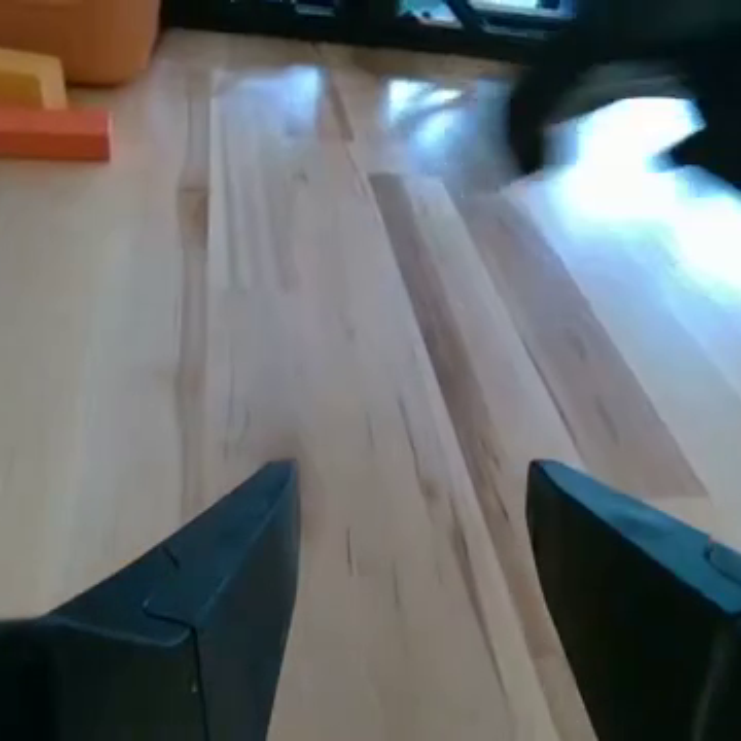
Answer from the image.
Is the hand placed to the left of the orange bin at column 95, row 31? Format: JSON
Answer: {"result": false}
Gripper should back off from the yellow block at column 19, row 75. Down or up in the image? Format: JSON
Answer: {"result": "down"}
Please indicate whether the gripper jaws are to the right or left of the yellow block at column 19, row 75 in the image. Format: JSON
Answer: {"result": "right"}
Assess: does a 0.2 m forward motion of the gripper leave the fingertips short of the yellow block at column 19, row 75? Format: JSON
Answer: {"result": true}
